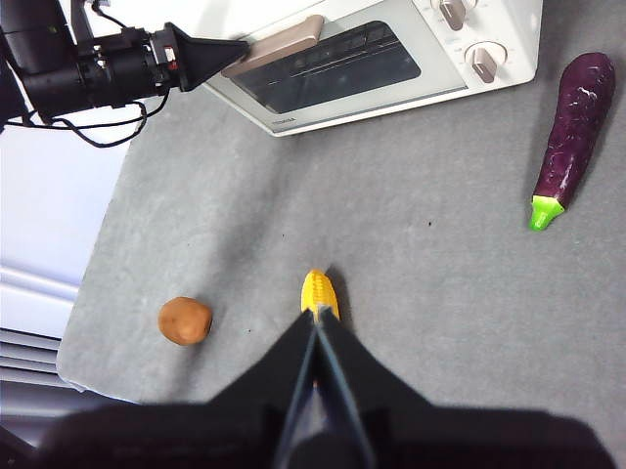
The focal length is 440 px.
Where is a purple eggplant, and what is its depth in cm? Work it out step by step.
Location: (588, 80)
Edge pixels: (555, 215), (595, 52)
Span in pixels = √((595 - 555)² + (215 - 52)²) = 168 px
Real span ≈ 15.0 cm
Distance from the camera = focal length × real span / span in pixels = 440 × 15.0 / 168 = 39.3 cm
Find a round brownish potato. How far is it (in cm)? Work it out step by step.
Location: (186, 318)
Edge pixels: (160, 309), (208, 333)
Span in pixels = √((208 - 160)² + (333 - 309)²) = 54 px
Real span ≈ 7.3 cm
Distance from the camera = focal length × real span / span in pixels = 440 × 7.3 / 54 = 59.5 cm
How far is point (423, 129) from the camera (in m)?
0.53
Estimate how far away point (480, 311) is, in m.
0.41
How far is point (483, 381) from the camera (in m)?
0.39
